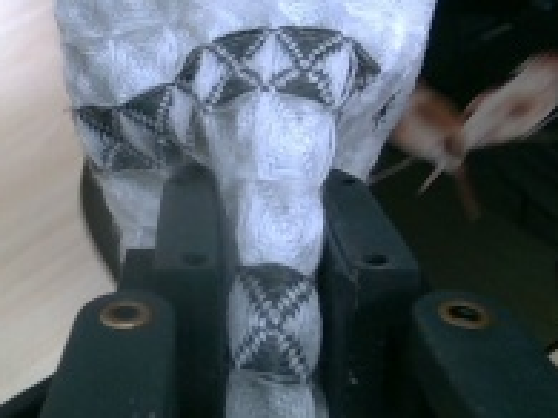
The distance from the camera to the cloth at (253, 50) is 84 millimeters.
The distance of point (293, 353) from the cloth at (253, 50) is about 40 millimeters.
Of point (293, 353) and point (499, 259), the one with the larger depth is point (499, 259).
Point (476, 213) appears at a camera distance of 211 millimeters.
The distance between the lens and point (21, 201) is 322 millimeters.
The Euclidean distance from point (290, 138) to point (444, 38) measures 105 millimeters.
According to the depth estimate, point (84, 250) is 315 millimeters from the camera.
